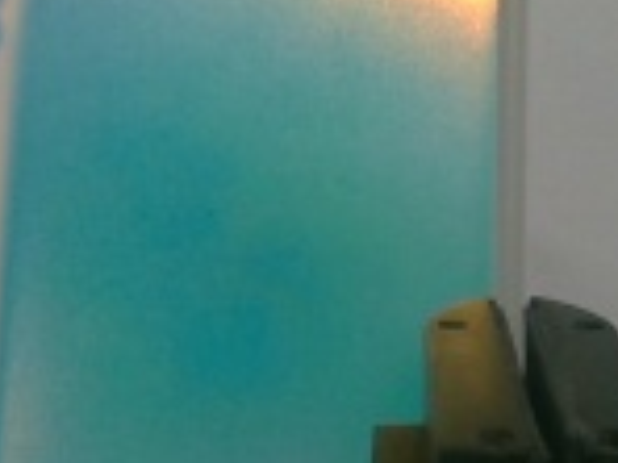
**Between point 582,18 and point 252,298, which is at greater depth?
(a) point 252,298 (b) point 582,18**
b

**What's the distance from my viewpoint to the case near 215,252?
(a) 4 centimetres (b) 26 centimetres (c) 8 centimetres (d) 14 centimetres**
d

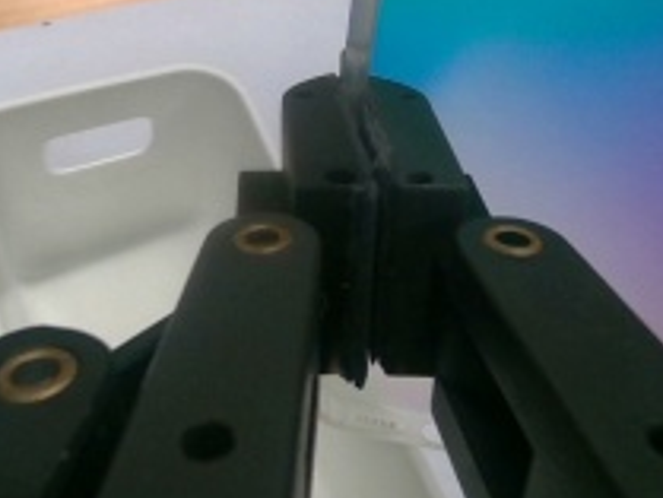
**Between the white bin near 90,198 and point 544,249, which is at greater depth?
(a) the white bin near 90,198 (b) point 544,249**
a

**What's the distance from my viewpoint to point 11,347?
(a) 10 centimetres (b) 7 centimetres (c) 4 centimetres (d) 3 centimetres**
b

